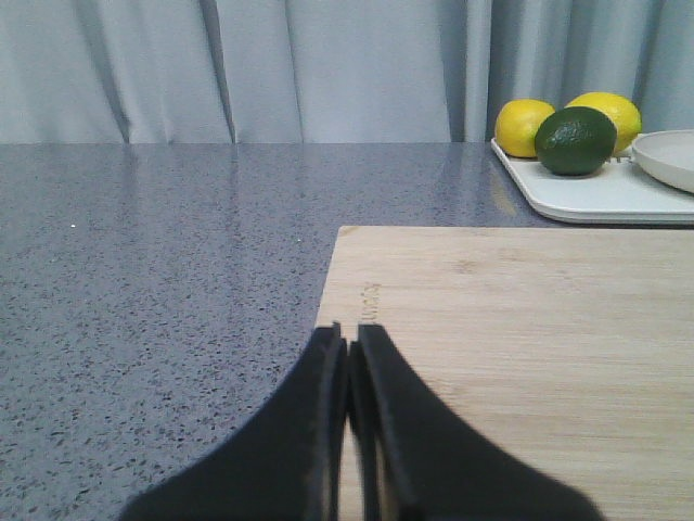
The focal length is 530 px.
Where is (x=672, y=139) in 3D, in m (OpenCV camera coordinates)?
(0.344, -0.103, 0.568)

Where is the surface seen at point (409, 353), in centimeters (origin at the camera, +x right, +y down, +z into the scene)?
(2.8, 5.3, 24.0)

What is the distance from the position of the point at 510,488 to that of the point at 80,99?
0.743 meters

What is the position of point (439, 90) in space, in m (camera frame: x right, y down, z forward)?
(0.114, -0.181, 0.662)

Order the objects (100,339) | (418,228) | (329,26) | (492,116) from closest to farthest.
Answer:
(100,339) → (418,228) → (329,26) → (492,116)

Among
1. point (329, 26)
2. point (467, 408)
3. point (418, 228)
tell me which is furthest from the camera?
point (329, 26)

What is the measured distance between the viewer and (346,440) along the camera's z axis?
15.9 centimetres

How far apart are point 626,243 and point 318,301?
20.0 centimetres

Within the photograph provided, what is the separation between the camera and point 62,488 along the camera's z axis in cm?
19.4

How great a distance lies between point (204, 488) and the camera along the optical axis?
0.061 metres

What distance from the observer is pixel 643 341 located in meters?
0.244

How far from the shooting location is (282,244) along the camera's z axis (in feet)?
1.292

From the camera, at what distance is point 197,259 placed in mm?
371

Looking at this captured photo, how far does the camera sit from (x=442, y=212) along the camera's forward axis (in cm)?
44.9

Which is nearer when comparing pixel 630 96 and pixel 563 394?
pixel 563 394

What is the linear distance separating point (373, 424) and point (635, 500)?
12.8cm

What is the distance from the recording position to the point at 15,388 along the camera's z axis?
0.810 feet

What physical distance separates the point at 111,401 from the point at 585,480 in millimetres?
193

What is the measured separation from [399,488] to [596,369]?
0.193 metres

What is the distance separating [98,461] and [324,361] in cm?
15.1

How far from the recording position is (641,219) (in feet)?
1.322

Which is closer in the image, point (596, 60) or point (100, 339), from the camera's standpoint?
point (100, 339)

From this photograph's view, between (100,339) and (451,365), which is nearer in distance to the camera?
(451,365)
